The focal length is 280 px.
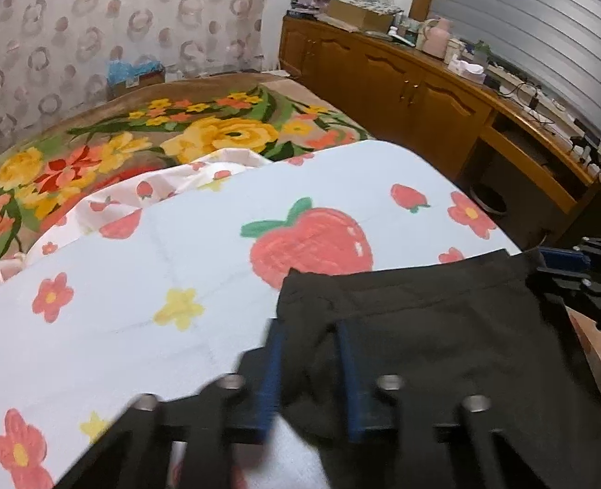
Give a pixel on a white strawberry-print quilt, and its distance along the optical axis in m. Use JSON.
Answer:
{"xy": [143, 281], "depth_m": 0.137}

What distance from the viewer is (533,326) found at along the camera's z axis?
14.0cm

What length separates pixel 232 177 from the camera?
0.198 m

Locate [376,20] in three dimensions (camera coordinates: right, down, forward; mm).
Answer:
(369, -1142, 1083)

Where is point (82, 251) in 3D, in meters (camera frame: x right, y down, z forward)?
(-0.136, 0.002, 0.141)

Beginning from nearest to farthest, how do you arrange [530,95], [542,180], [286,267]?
1. [286,267]
2. [542,180]
3. [530,95]

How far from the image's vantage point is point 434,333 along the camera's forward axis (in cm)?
13.2

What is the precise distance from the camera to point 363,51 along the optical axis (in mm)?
1122

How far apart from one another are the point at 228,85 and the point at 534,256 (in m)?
1.076

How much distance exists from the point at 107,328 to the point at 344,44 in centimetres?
153.1

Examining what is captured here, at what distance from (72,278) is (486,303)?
25.4 centimetres

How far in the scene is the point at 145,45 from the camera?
109.7cm

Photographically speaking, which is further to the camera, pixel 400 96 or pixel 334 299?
pixel 400 96

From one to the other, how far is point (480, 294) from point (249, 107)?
34.56 inches

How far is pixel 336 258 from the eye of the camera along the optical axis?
0.548ft

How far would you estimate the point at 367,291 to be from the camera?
15.0 cm

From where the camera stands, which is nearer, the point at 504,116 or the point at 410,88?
the point at 504,116

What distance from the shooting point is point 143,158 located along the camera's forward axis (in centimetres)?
62.1
